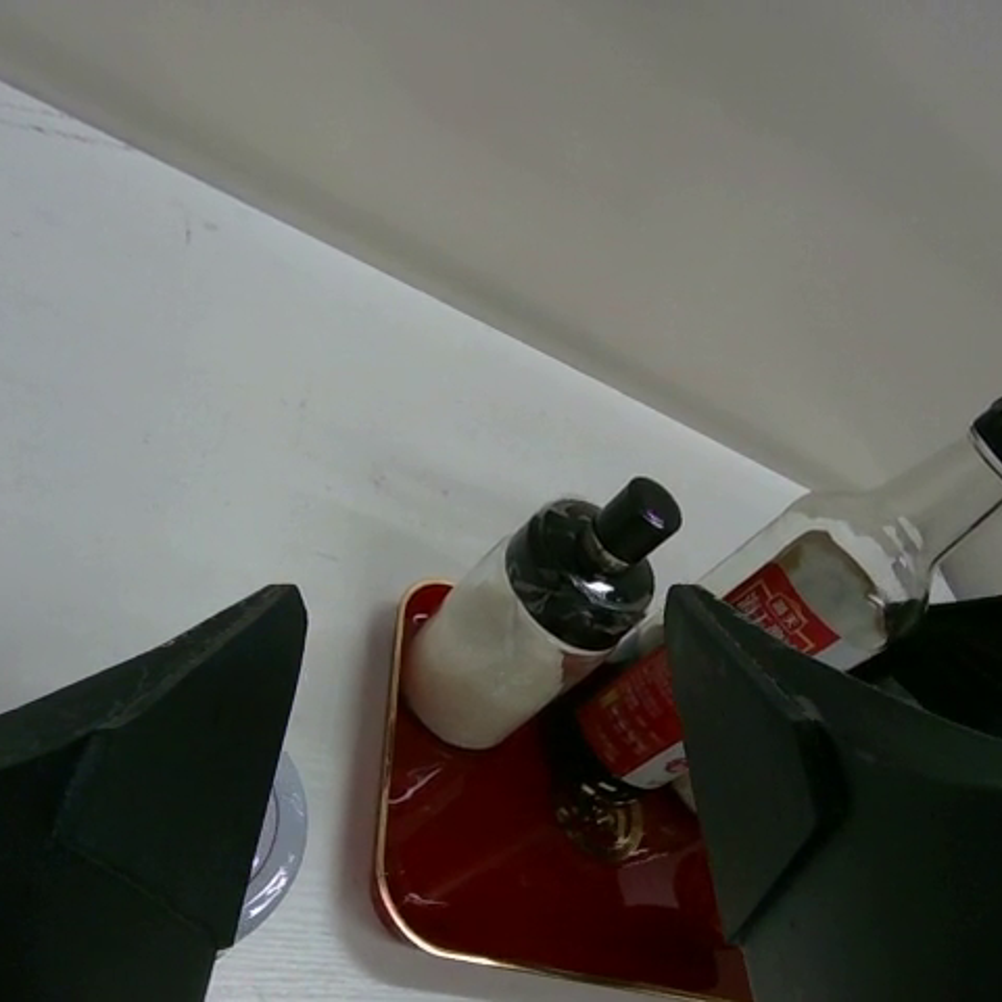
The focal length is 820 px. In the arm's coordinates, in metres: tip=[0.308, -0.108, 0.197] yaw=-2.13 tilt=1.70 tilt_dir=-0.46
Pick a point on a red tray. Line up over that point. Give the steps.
Red tray: at (483, 881)
Spot straight below the gripper: (155, 937)
Offset right in the image ≈ 0.118 m
Offset up in the image ≈ 0.047 m
Image right, in the arm's axes = (cos(yaw), sin(yaw)) = (cos(-2.13), sin(-2.13)) = (-0.531, -0.848)
Image up, in the arm's axes = (-sin(yaw), cos(yaw)) = (0.848, -0.531)
Move = offset right · image right + offset up · image up = 0.118 · (-0.531, -0.848) + 0.047 · (0.848, -0.531) = (-0.023, -0.125) m
Target = tip + move = (0.308, -0.108) + (-0.023, -0.125) = (0.285, -0.233) m
Distance to move = √((-0.023)² + (-0.125)²) = 0.127 m
Lined up to begin with (within 0.02 m)? 0.127 ≥ 0.02, so no
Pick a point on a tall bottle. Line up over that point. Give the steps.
Tall bottle: at (836, 575)
Spot straight below the gripper: (155, 937)
Offset right in the image ≈ 0.156 m
Offset up in the image ≈ 0.103 m
Image right, in the arm's axes = (cos(yaw), sin(yaw)) = (cos(-2.13), sin(-2.13)) = (-0.531, -0.848)
Image up, in the arm's axes = (-sin(yaw), cos(yaw)) = (0.848, -0.531)
Move = offset right · image right + offset up · image up = 0.156 · (-0.531, -0.848) + 0.103 · (0.848, -0.531) = (0.005, -0.187) m
Target = tip + move = (0.308, -0.108) + (0.005, -0.187) = (0.313, -0.295) m
Distance to move = √(0.005² + (-0.187)²) = 0.187 m
Lined up to begin with (within 0.02 m)? 0.187 ≥ 0.02, so no
